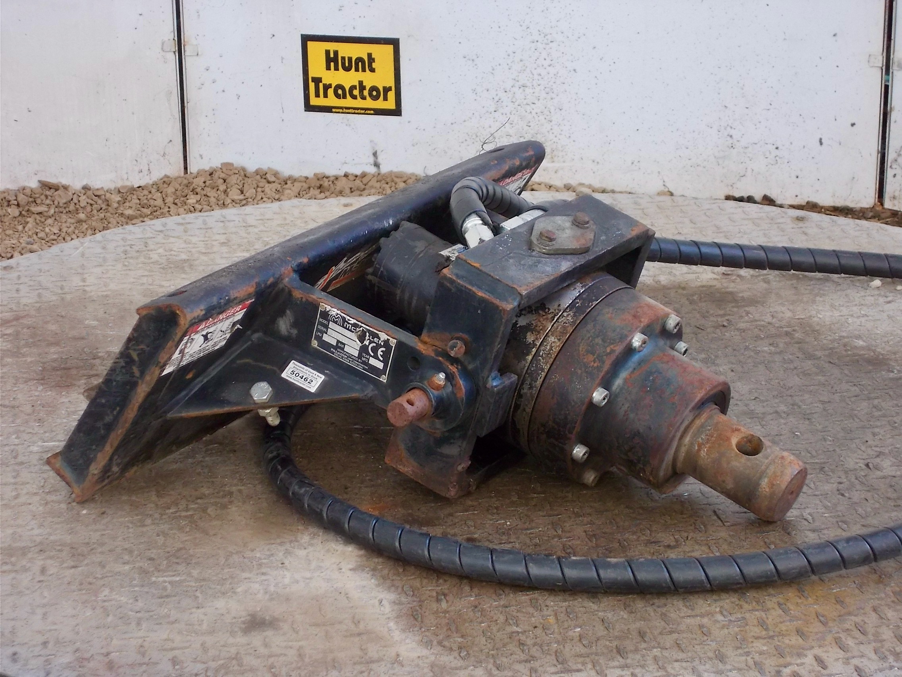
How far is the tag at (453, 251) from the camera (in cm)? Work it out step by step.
Edge pixels: (439, 252), (467, 247)
Actual span ≈ 2.8 cm
Apparent span = √((467 − 439)² + (252 − 247)²) = 28 px
Focal length ≈ 2580 px
Distance = focal length × actual span / apparent span = 2580 × 2.8 / 28 = 258.0 cm
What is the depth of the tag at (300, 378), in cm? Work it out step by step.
Edge pixels: (286, 367), (319, 385)
Actual span ≈ 3.7 cm
Apparent span = √((319 − 286)² + (385 − 367)²) = 38 px
Distance = focal length × actual span / apparent span = 2580 × 3.7 / 38 = 251.2 cm
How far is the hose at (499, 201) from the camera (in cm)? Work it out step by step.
Edge pixels: (462, 240), (521, 196)
Actual span ≈ 7.4 cm
Apparent span = √((521 − 462)² + (240 − 196)²) = 74 px
Distance = focal length × actual span / apparent span = 2580 × 7.4 / 74 = 258.0 cm
